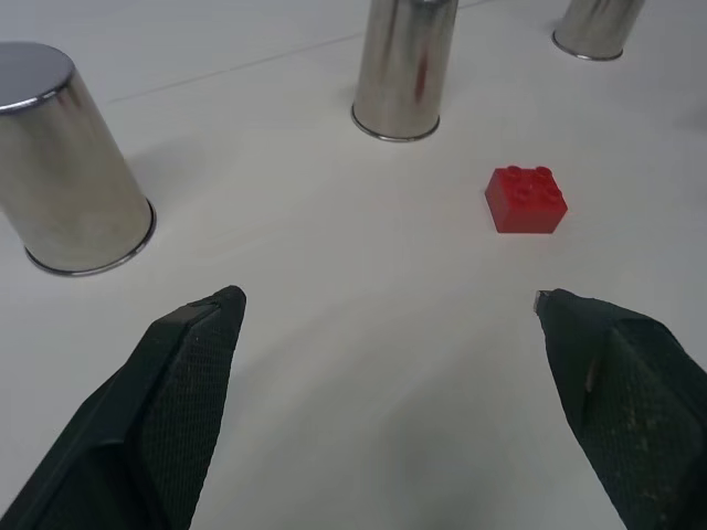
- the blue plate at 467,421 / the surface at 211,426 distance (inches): no blue plate in this image
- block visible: yes
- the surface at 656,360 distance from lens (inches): 2.5
